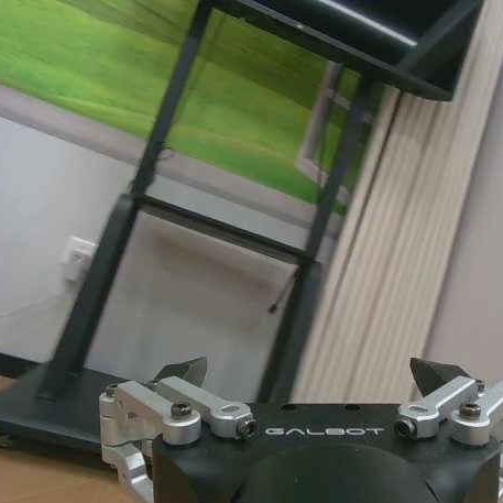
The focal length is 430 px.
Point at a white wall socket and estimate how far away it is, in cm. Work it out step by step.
Location: (77, 255)
Endpoints: (69, 279), (82, 240)
Span in pixels = sqrt((82 - 69)**2 + (279 - 240)**2) = 41 px
Physical span ~ 12.0 cm
Distance from the camera = focal length * physical span / span in pixels = 430 * 12.0 / 41 = 125.9 cm
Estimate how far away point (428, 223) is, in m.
1.36
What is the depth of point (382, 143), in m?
1.35
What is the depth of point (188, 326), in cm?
132.9
